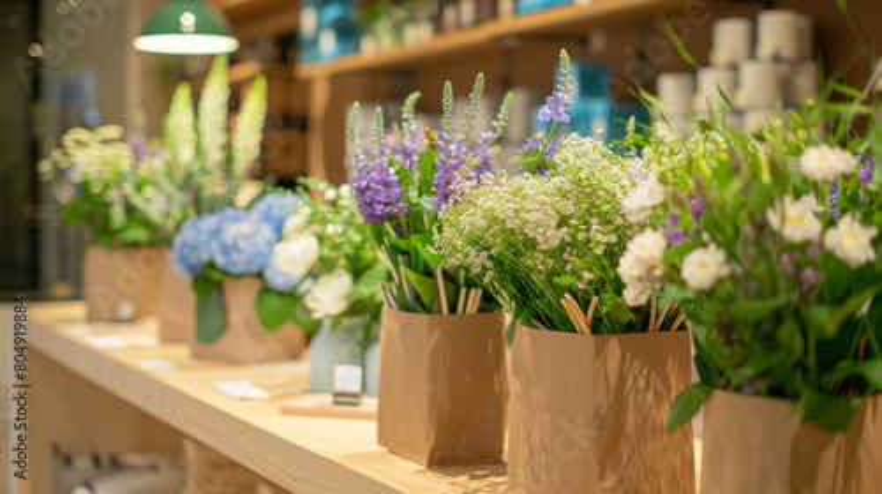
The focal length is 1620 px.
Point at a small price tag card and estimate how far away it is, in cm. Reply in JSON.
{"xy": [242, 390], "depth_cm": 233.6}
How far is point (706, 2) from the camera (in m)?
3.252
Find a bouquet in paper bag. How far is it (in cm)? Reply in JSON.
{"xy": [422, 198], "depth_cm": 189.8}
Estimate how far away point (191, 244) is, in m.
2.605
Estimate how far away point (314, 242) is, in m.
2.300
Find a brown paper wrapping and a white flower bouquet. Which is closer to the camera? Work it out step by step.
Brown paper wrapping: at (441, 387), depth ~ 188.5 cm
White flower bouquet: at (556, 230), depth ~ 163.4 cm
Compare the depths: 163.4 < 188.5
Closer to the camera: white flower bouquet
